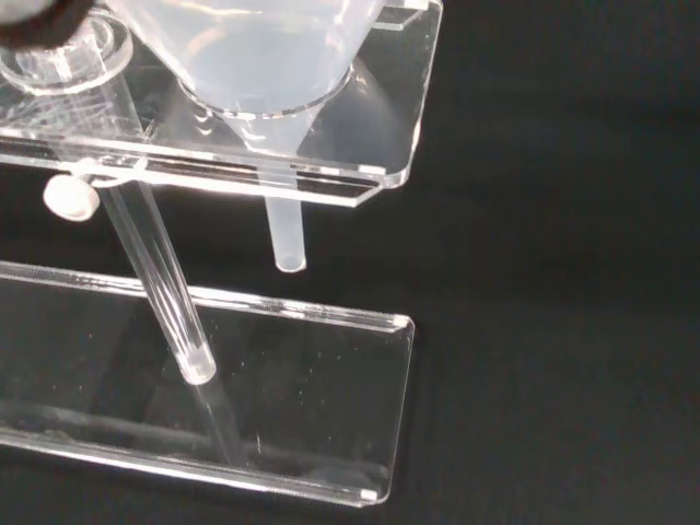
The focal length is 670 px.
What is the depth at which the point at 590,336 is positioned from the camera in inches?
13.44

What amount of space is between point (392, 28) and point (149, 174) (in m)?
0.077

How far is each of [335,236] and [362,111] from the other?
0.738ft

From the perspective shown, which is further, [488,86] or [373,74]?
[488,86]

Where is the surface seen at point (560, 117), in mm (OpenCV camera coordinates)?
(138, -97, 447)

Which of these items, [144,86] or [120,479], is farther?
[120,479]

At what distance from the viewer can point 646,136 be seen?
17.10 inches

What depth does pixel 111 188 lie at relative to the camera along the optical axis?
21.5cm

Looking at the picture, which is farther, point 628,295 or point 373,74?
point 628,295

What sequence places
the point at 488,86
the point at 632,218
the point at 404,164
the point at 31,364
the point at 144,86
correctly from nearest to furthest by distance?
the point at 404,164 → the point at 144,86 → the point at 31,364 → the point at 632,218 → the point at 488,86

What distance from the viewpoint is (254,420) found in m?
0.313

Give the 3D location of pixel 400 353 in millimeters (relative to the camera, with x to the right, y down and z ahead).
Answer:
(24, 45, 334)

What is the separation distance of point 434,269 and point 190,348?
0.461ft

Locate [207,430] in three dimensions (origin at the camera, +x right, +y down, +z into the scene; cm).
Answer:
(-6.7, 7.7, 31.0)

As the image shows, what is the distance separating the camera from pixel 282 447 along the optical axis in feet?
0.998

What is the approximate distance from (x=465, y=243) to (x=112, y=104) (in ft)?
0.816

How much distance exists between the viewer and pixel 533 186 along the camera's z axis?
40.8 centimetres

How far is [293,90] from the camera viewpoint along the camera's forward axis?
157 millimetres

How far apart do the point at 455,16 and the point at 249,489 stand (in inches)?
15.42

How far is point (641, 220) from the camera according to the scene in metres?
0.390

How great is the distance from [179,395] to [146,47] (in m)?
0.187

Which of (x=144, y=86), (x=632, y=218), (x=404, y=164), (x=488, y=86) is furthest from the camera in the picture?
(x=488, y=86)

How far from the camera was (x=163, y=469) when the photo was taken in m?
0.299
